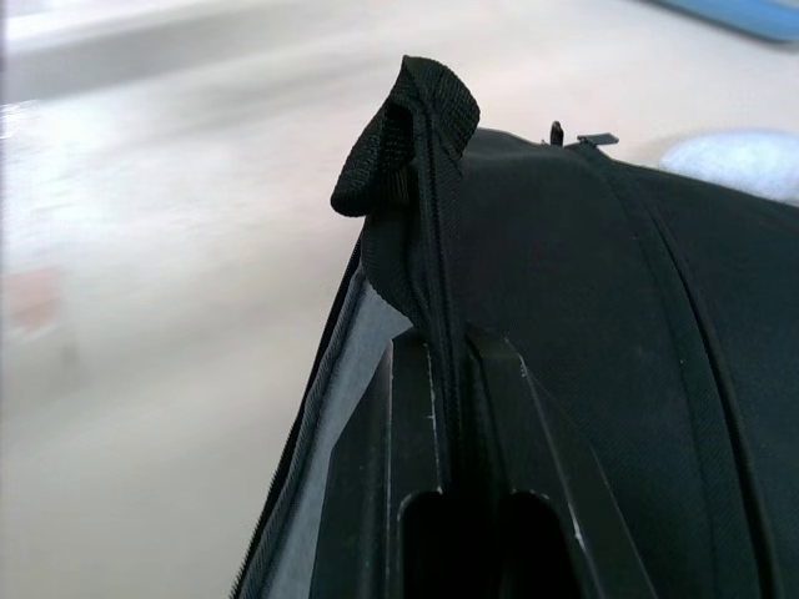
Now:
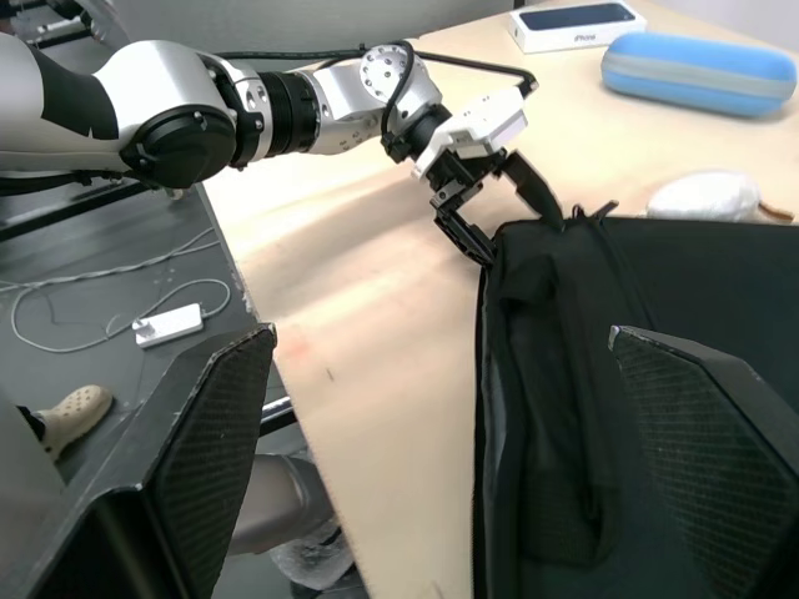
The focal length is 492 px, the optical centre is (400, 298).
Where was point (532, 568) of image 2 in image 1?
out of view
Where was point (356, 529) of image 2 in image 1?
out of view
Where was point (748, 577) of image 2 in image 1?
on the gripper
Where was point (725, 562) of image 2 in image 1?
on the gripper
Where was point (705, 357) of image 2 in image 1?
on the gripper
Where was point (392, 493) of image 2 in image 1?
out of view
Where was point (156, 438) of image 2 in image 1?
on the gripper
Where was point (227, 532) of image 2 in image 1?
on the gripper
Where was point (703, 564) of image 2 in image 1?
on the gripper
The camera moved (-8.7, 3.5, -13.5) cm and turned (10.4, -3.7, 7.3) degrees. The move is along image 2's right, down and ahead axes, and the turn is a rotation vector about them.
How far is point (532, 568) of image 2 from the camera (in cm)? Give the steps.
Match in image 1: out of view, so can't triangulate
Depth by eye ≈ 22.4 cm
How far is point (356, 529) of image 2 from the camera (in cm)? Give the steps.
Match in image 1: out of view, so can't triangulate
Depth by eye ≈ 26.9 cm
